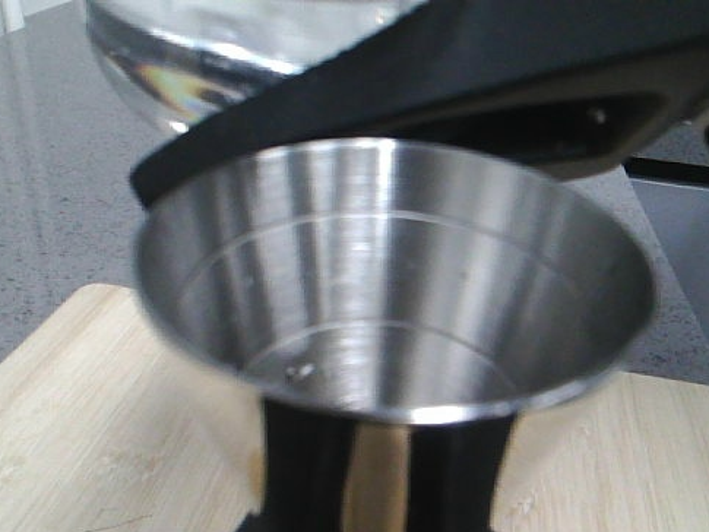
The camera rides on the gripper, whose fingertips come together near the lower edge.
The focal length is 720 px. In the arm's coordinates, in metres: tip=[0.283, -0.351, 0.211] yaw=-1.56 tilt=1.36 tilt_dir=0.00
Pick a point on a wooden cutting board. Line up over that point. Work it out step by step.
Wooden cutting board: pixel (73, 496)
Where the gripper would land: (362, 526)
Offset right in the picture ≈ -0.083 m
Offset up in the picture ≈ 0.078 m
Picture right, in the arm's axes = (cos(yaw), sin(yaw)) = (cos(-1.56), sin(-1.56)) = (0.011, -1.000)
Picture up, in the arm's axes = (-sin(yaw), cos(yaw)) = (1.000, 0.011)
Move = offset right · picture right + offset up · picture up = -0.083 · (0.011, -1.000) + 0.078 · (1.000, 0.011) = (0.077, 0.084) m
Target = tip + move = (0.283, -0.351) + (0.077, 0.084) = (0.360, -0.267) m
Distance to move = √(0.077² + 0.084²) = 0.114 m
Lined up before moving (within 0.02 m)? 0.114 ≥ 0.02, so no
